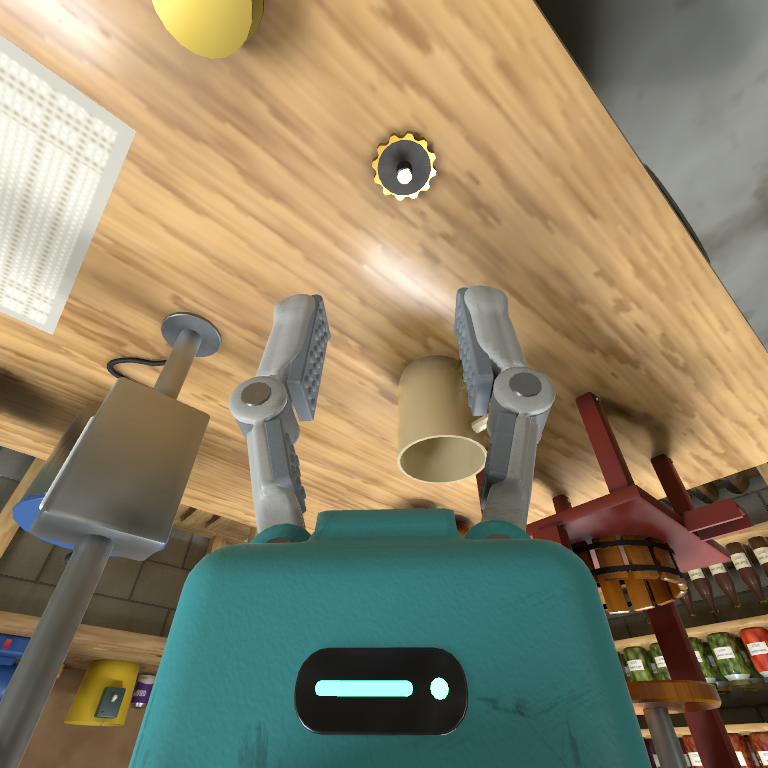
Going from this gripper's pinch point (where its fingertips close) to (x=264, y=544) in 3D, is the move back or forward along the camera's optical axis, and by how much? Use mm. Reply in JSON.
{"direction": "back", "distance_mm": 56}

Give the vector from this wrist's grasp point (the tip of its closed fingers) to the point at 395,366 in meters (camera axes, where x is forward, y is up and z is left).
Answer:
(0.368, 0.006, -0.011)

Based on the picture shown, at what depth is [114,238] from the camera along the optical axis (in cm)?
37.4

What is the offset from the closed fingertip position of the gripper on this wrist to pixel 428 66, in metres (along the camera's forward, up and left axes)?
(0.162, 0.192, -0.027)

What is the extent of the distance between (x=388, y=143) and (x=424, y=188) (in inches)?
1.67

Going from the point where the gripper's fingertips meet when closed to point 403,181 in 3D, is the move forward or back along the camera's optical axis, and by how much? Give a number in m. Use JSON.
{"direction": "forward", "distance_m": 0.197}

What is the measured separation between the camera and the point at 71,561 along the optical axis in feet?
0.943

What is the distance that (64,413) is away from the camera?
55.8 centimetres

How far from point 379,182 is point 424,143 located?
0.140 ft

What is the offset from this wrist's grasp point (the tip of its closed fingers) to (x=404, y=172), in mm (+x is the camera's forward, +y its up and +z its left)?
(192, 138, -13)

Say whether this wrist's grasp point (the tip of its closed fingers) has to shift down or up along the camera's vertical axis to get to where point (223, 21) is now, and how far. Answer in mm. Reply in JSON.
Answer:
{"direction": "up", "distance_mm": 186}

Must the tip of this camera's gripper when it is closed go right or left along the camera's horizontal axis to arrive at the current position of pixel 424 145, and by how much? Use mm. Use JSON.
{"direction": "right", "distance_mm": 27}

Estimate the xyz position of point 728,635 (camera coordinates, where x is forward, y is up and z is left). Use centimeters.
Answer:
(165.7, -96.1, -131.7)

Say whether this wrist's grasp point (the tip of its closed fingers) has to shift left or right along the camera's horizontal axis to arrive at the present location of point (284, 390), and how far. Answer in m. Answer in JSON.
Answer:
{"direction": "left", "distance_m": 0.024}

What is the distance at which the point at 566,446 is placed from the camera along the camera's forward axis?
0.603 metres

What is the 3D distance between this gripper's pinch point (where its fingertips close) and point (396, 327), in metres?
0.329

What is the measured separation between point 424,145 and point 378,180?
0.041 m

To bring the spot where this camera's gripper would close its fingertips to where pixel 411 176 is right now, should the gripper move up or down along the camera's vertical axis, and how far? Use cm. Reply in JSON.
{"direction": "up", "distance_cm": 13.6}

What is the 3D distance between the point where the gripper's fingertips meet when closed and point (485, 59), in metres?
0.259

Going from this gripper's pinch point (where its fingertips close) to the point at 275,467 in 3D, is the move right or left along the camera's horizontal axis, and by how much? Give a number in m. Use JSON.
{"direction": "left", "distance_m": 0.023}
